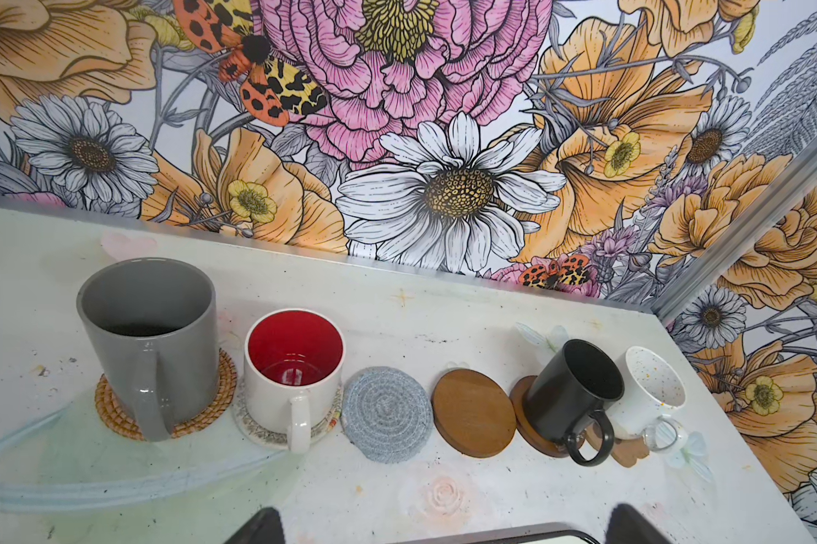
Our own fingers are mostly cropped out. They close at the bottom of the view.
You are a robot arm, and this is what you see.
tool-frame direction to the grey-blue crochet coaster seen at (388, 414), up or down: down
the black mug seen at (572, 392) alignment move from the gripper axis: 14.2 cm right, 16.4 cm down
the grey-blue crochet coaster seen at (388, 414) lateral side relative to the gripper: left
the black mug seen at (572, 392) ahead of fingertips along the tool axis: 27.0 cm
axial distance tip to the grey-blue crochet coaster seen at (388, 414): 26.3 cm
